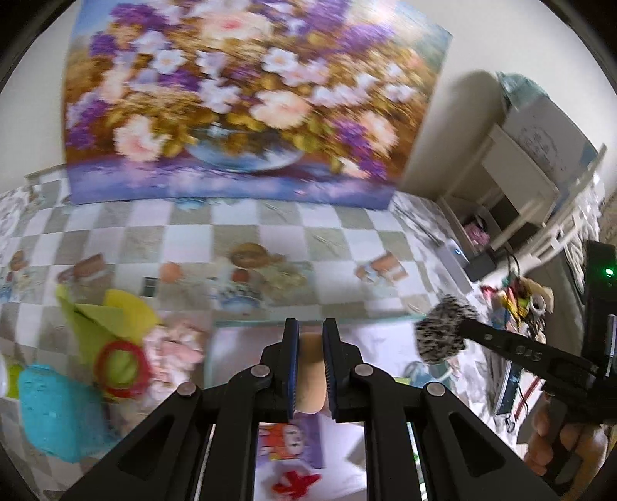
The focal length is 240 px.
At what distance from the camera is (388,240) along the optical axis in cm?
39.8

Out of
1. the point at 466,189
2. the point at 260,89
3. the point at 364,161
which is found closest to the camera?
the point at 260,89

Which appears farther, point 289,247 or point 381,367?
point 289,247

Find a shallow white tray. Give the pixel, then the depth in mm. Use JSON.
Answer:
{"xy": [386, 339], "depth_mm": 296}

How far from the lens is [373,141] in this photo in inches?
13.24

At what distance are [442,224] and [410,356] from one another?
36.0 centimetres

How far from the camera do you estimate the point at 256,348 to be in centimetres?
24.1

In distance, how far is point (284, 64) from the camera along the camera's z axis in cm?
22.5

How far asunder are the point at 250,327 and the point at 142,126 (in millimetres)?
303

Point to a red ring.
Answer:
[122, 368]

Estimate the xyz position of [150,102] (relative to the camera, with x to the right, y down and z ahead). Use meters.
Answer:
(-0.206, -0.213, 0.204)

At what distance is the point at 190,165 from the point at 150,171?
0.07 meters

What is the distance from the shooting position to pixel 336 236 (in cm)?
36.5

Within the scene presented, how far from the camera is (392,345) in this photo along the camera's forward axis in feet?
0.96

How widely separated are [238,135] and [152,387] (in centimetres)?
32.0

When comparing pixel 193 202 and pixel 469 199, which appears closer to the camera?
pixel 193 202

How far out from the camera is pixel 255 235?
1.056ft

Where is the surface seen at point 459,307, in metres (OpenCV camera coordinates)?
(0.157, 0.044, 0.206)

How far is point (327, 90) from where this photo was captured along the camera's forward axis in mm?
264

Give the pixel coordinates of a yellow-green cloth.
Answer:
(104, 316)

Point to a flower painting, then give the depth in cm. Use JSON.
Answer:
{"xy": [239, 96], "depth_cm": 24.3}
